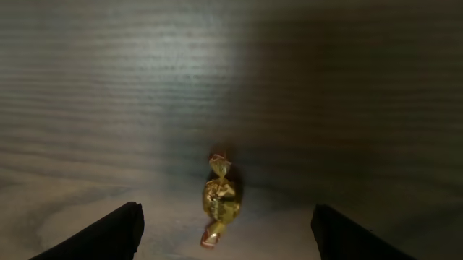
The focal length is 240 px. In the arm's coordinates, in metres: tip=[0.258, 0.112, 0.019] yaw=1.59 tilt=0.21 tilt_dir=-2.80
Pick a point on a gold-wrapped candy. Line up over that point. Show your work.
Gold-wrapped candy: pixel (221, 201)
Where the gripper would land: (236, 168)
Offset right in the image: about -0.006 m
Offset up in the image: about -0.014 m
Image right, in the arm's axes = (cos(yaw), sin(yaw)) = (cos(1.59), sin(1.59)) = (-0.019, 1.000)
Image up, in the arm's axes = (-sin(yaw), cos(yaw)) = (-1.000, -0.019)
Move = offset right * image right + offset up * image up = -0.006 * (-0.019, 1.000) + (-0.014) * (-1.000, -0.019) = (0.014, -0.006) m
Goal = tip + move = (0.258, 0.112) + (0.014, -0.006) = (0.272, 0.106) m
Distance to move = sqrt(0.014^2 + (-0.006)^2) = 0.015 m
Lined up already (within 0.02 m)? 0.015 < 0.02, so yes
